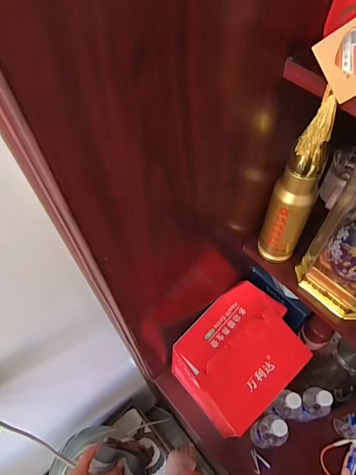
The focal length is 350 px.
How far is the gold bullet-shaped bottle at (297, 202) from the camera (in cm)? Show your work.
Edge pixels: (326, 142), (290, 256)
True span ≈ 21.1 cm
Apparent span = √((326 − 290)² + (256 − 142)²) = 120 px
Distance = focal length × true span / apparent span = 350 × 21.1 / 120 = 61.5 cm
